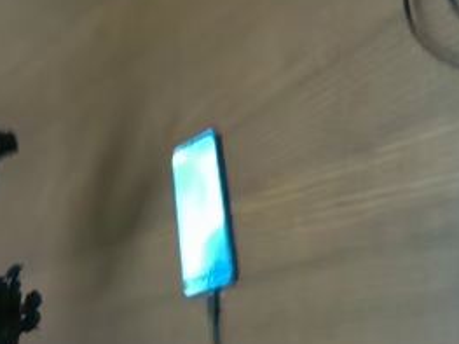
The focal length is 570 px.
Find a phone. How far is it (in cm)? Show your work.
Location: (206, 250)
Opposite edges: (194, 138), (211, 291)
Apparent size = sqrt((211 - 194)**2 + (291 - 138)**2) = 154 px
True size ~ 16.3 cm
Depth = focal length * true size / apparent size = 570 * 16.3 / 154 = 60.3 cm
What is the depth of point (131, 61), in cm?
76.9
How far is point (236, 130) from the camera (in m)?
0.60
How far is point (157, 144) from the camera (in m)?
0.69
